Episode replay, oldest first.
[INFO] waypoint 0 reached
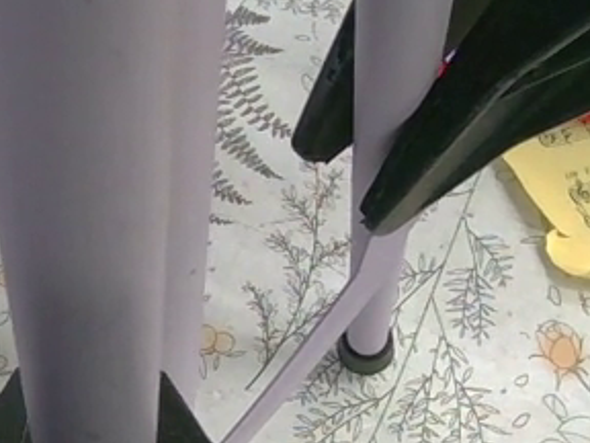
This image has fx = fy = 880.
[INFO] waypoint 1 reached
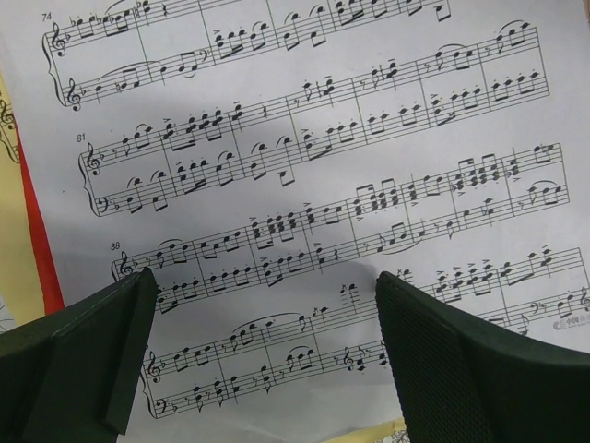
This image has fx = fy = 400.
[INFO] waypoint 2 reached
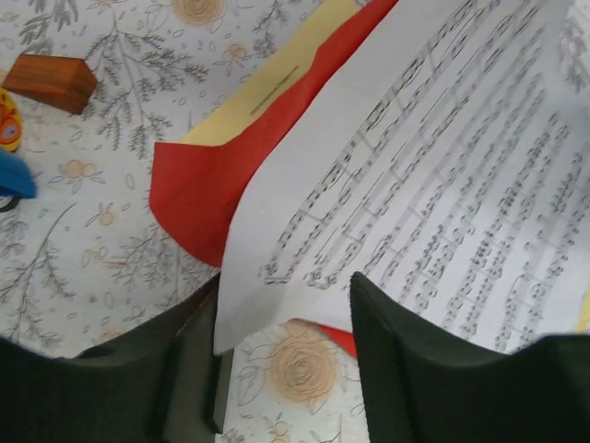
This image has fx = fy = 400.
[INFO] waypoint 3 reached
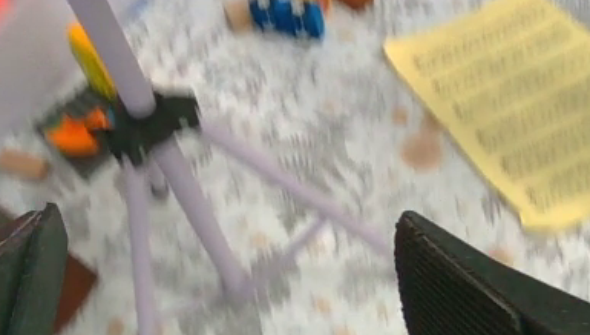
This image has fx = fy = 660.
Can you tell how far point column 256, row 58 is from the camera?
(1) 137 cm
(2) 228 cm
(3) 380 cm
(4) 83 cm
(4)
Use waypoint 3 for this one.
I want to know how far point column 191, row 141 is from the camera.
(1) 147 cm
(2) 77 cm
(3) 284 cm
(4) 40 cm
(2)
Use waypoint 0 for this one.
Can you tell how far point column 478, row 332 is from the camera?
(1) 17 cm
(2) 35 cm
(2)
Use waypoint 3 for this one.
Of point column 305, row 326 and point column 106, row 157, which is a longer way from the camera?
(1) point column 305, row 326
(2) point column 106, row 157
(2)
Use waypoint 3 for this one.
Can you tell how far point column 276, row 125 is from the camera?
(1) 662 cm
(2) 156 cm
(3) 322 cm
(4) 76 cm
(4)
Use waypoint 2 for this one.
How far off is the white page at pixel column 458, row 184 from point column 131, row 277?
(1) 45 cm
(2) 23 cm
(2)
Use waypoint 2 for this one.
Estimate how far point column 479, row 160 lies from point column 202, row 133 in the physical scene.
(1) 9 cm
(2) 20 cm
(2)
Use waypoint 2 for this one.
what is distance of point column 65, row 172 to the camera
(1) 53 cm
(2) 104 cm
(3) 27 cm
(3)
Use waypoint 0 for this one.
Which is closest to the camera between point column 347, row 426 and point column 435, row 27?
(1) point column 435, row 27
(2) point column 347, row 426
(1)
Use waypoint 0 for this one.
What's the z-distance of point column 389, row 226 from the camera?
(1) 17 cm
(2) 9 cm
(1)
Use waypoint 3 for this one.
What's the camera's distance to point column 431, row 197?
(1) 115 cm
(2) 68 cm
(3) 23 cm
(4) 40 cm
(2)
